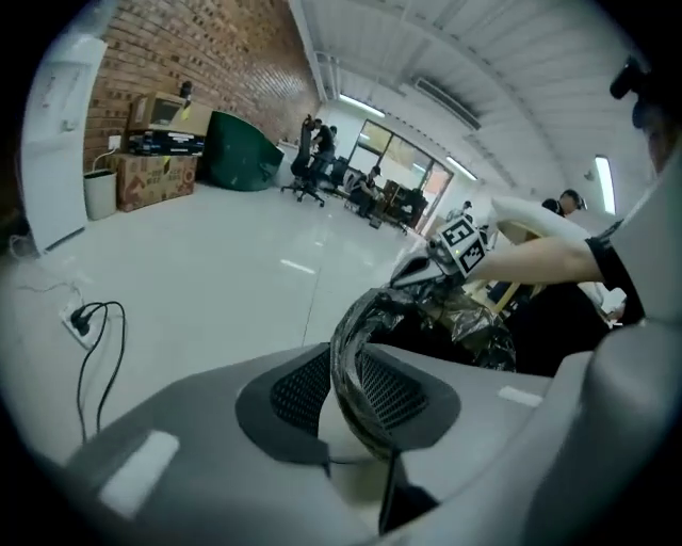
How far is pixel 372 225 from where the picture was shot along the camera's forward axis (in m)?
2.67

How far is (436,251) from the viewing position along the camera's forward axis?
296 millimetres

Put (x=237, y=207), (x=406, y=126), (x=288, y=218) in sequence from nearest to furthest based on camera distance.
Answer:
(x=237, y=207)
(x=288, y=218)
(x=406, y=126)

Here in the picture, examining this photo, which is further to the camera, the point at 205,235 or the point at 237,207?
the point at 237,207

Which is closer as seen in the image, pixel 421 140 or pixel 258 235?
pixel 258 235

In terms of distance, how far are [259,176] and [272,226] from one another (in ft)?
3.24

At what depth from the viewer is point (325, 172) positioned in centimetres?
209.4

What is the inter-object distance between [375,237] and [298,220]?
108.7cm

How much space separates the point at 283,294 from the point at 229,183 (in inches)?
59.55

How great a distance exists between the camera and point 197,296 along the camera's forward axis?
1.330ft

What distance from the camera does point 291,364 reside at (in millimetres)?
69

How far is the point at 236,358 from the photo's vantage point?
333mm

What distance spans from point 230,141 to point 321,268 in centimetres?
141.6

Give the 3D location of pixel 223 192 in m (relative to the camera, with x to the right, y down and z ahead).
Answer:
(-1.128, -0.712, 1.226)

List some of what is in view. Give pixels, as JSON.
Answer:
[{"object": "trash bag", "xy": [357, 353]}]

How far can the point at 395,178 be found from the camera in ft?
15.38

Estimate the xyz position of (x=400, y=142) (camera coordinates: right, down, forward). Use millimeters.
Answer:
(1777, -3958, 4152)

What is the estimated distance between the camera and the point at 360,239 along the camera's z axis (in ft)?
5.55
